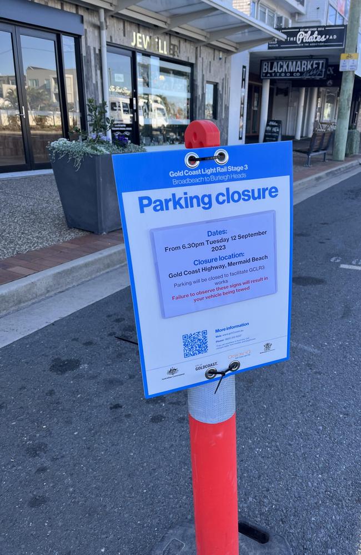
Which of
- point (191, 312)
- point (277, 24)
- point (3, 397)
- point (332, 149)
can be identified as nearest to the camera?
point (191, 312)

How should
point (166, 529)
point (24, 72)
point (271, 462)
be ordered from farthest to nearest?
point (24, 72)
point (271, 462)
point (166, 529)

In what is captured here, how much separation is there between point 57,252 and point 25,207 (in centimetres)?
243

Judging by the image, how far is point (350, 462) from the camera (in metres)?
2.35

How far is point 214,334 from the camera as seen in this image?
1.54 m

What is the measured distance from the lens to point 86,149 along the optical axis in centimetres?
551

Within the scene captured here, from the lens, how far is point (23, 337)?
3.57 m

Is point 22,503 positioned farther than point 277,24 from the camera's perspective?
No

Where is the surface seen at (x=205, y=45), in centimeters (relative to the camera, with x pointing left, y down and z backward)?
(-79, -745, -1423)

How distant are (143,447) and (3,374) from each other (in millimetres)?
1233

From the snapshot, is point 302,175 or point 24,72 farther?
point 302,175

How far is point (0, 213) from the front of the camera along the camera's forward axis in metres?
6.66

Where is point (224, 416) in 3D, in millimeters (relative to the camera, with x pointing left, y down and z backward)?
(-160, 505, -1608)

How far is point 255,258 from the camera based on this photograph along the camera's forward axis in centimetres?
155

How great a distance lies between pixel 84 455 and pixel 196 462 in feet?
3.29

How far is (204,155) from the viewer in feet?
4.58

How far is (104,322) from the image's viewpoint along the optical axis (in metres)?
3.88

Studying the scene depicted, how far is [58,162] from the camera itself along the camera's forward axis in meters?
5.73

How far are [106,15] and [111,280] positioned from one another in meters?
8.24

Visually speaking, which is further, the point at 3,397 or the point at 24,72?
the point at 24,72

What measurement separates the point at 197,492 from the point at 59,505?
0.84 m

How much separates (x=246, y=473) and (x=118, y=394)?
997mm

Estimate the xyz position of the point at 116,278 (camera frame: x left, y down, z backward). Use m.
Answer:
(0.71, 0.02, -4.89)
